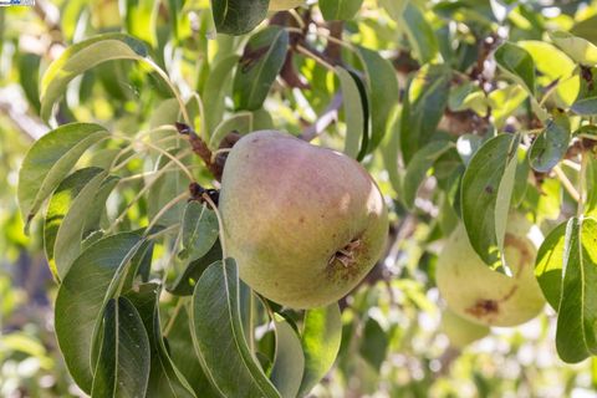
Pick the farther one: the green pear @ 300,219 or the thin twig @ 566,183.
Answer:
the thin twig
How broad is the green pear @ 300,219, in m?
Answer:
~0.077 m
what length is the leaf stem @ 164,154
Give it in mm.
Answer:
~41 mm
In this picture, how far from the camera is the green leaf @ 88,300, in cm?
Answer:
~56.5 cm
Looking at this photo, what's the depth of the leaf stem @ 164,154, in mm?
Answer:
~646 mm
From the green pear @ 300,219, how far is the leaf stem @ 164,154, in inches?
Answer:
~4.8 in
